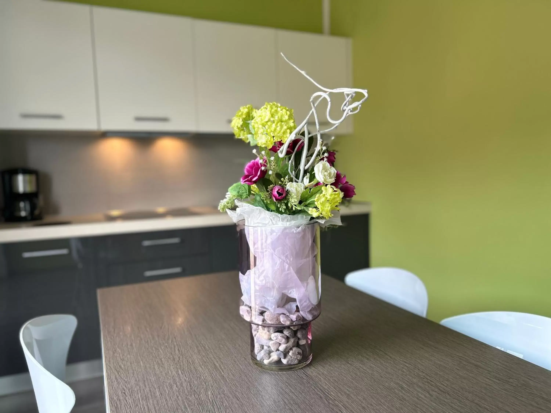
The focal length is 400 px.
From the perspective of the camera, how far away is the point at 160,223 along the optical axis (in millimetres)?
2502

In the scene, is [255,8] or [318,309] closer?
[318,309]

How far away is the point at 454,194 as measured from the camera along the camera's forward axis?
2281 millimetres

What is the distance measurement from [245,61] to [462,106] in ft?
4.82

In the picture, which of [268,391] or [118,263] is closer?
[268,391]

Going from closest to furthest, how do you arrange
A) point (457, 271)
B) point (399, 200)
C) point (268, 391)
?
point (268, 391), point (457, 271), point (399, 200)

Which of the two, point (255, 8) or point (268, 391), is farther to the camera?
point (255, 8)

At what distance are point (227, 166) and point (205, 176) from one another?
0.19m

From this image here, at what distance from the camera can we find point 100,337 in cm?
244

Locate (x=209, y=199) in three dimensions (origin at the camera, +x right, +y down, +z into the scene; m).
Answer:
(-0.52, -0.06, 3.17)

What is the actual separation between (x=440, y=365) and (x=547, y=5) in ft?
5.49

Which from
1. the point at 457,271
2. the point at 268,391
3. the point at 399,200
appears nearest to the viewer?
the point at 268,391

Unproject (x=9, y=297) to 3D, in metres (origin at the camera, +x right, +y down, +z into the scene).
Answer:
(-1.48, 0.51, 2.23)

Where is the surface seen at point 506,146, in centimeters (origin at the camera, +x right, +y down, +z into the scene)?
(112, -29, 194)

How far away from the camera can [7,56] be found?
2.25 m

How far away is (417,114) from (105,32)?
200cm

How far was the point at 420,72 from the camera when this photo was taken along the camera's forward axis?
8.09ft

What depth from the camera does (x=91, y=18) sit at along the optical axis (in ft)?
7.91

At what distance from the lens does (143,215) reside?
2.68m

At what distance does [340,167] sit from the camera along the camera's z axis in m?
3.44

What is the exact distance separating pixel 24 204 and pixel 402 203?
2439 millimetres

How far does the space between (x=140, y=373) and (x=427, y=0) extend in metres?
2.50

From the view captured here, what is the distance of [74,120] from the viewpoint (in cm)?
241
